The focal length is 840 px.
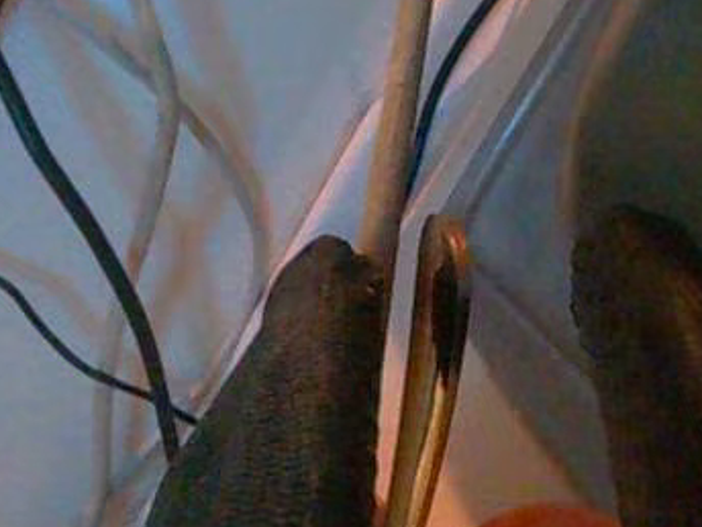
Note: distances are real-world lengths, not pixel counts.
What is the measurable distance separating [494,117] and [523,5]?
60 mm

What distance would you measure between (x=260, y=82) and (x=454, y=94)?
8.7 cm

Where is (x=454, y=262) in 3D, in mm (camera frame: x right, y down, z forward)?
(14, 0, 109)

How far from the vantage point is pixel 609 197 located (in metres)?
0.27

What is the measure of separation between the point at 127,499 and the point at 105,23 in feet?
0.72

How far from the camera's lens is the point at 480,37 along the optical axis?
0.36 m

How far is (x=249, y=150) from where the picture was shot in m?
0.38

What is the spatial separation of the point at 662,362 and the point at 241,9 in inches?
12.35

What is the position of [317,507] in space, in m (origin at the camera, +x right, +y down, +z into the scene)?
(-0.002, 0.018, 0.064)

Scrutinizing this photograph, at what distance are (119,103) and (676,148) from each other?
22.6cm

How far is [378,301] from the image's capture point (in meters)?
0.09

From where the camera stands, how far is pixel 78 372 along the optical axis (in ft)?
1.26

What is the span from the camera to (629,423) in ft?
0.25

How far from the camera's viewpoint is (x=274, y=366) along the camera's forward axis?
0.07 m

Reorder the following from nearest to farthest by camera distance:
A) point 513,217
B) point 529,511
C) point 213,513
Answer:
point 213,513 → point 529,511 → point 513,217

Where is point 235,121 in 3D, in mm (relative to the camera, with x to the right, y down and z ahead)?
(-51, -63, 370)

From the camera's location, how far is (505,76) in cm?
34.4

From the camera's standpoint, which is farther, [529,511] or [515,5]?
[515,5]

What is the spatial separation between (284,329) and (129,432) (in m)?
0.33

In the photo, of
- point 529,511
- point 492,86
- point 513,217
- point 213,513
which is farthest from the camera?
point 492,86

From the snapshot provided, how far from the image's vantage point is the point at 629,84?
0.29 meters

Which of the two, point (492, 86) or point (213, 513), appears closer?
point (213, 513)

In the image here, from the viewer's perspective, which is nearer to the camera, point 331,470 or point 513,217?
point 331,470
